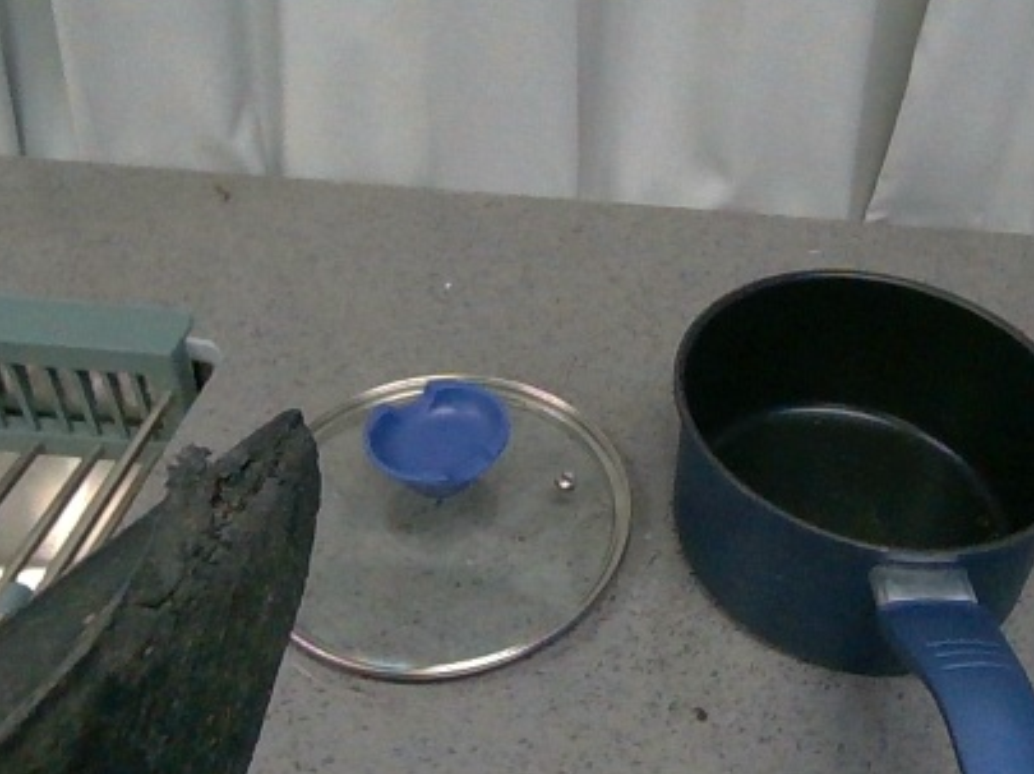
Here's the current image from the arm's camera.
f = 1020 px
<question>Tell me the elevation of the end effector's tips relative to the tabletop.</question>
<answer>28.6 centimetres</answer>
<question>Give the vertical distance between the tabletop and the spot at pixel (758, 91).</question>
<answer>9.5 centimetres</answer>
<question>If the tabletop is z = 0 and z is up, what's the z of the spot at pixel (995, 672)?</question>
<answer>9.2 centimetres</answer>
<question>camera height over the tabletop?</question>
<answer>35.7 centimetres</answer>
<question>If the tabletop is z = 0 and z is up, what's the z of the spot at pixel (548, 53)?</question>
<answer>10.9 centimetres</answer>
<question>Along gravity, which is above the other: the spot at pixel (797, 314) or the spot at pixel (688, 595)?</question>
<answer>The spot at pixel (797, 314)</answer>
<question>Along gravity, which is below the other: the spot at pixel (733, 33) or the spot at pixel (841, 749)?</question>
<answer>The spot at pixel (841, 749)</answer>
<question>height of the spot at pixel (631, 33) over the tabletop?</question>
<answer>12.0 centimetres</answer>
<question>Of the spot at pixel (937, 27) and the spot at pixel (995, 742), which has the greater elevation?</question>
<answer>The spot at pixel (937, 27)</answer>
